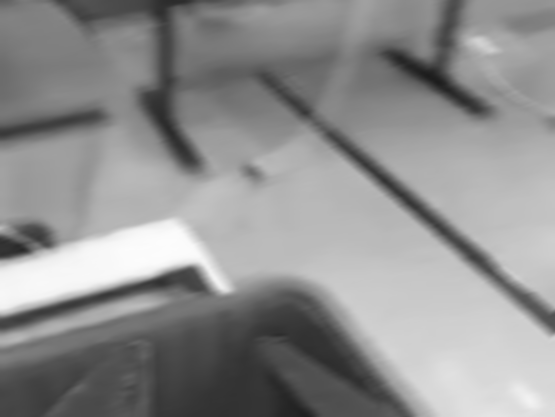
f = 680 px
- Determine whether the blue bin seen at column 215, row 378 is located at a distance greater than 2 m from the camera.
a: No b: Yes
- a
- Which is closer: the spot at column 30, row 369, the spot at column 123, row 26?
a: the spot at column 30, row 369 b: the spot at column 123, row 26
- a
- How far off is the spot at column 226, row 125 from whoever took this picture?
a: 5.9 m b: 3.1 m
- b
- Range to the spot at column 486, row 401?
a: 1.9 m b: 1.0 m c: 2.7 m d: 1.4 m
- a
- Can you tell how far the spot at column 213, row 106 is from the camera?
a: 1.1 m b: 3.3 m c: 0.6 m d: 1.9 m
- b
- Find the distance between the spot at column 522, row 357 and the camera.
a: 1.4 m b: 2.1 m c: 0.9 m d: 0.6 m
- b
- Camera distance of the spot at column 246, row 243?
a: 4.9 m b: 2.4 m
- b
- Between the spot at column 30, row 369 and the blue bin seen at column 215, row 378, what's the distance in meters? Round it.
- 0.2 m
